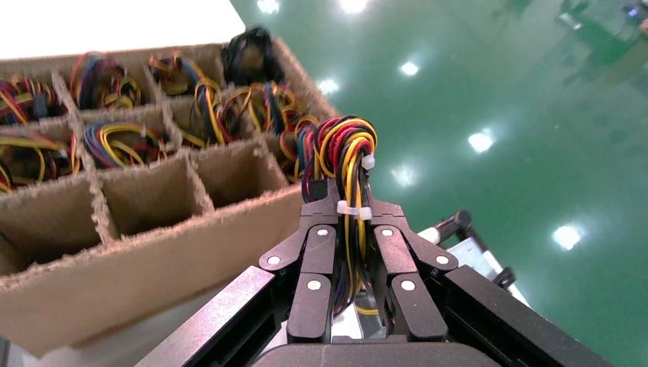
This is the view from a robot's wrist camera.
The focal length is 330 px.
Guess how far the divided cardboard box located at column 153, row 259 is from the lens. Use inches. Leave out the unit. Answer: 12.3
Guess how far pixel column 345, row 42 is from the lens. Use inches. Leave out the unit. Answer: 85.9
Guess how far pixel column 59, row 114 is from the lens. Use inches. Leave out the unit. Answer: 14.4
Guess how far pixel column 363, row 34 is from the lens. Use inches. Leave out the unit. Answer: 89.8
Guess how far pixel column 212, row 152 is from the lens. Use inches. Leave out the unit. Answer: 15.1
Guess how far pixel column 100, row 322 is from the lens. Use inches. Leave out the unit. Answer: 13.5
